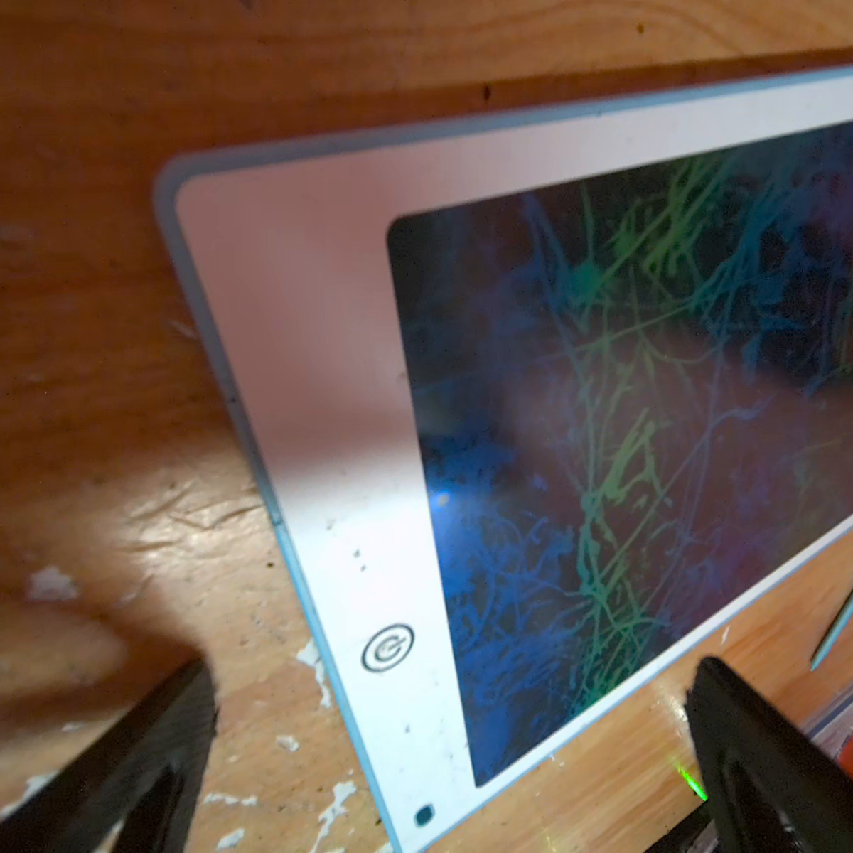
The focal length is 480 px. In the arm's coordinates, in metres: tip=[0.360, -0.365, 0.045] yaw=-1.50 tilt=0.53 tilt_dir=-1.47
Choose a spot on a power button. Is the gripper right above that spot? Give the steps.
Power button: pixel (389, 649)
Where the gripper would land: (402, 612)
Gap right in the picture ~ -0.004 m
Gap up in the picture ~ -0.010 m
Picture right, in the arm's axes = (cos(yaw), sin(yaw)) = (cos(-1.50), sin(-1.50)) = (0.071, -0.997)
Picture up, in the arm's axes = (-sin(yaw), cos(yaw)) = (0.997, 0.071)
Move = gap right * picture right + gap up * picture up = -0.004 * (0.071, -0.997) + (-0.010) * (0.997, 0.071) = (-0.010, 0.003) m
Target = tip + move = (0.360, -0.365) + (-0.010, 0.003) = (0.350, -0.362) m
Distance to move = sqrt((-0.010)**2 + 0.003**2) = 0.010 m
Lined up (within 0.02 m)? 0.010 < 0.02, so yes
